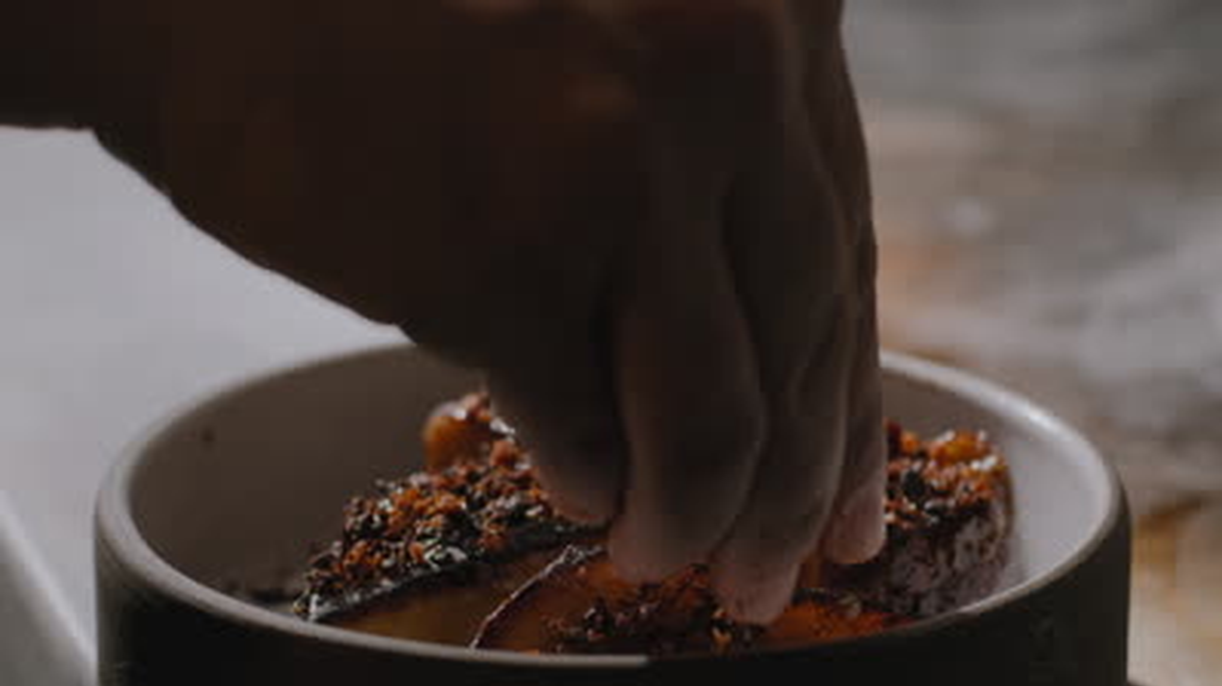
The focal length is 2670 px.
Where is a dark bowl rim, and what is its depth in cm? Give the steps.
Pixel: (261, 620)
Edge pixels: (96, 546), (1125, 509)
Apparent size = √((1125 − 96)² + (546 − 509)²) = 1030 px
Real size ≈ 16.0 cm
Depth = focal length × real size / apparent size = 2670 × 16.0 / 1030 = 41.5 cm
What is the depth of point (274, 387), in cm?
50.0
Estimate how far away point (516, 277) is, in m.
0.347
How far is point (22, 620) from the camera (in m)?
0.522
